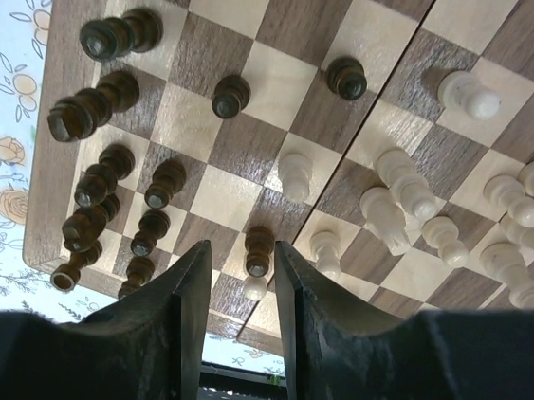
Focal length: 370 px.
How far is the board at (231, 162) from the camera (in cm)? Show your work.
Actual size ~ 24.0 cm
Edges: (34, 162), (524, 162)
Apparent size = 524 - 34 = 490 px
Depth = focal length * actual size / apparent size = 370 * 24.0 / 490 = 18.1 cm
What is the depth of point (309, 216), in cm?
19.3
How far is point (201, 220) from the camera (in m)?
0.200
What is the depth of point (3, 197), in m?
0.235
